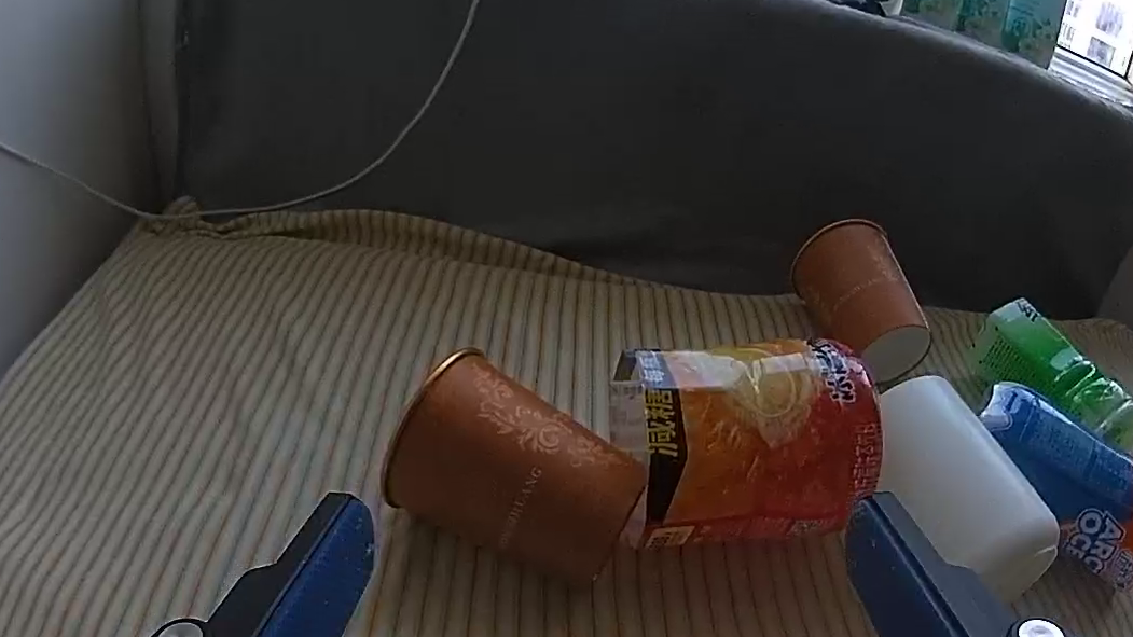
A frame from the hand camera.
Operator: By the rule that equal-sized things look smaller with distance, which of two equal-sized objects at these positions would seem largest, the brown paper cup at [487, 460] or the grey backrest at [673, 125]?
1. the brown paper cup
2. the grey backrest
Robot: 1. the brown paper cup
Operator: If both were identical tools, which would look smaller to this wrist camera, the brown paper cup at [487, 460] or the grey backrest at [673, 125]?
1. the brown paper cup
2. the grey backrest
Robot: 2. the grey backrest
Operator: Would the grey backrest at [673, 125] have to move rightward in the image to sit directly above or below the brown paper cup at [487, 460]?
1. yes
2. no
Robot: 2. no
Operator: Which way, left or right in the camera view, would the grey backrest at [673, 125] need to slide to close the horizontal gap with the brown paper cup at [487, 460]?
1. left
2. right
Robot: 1. left
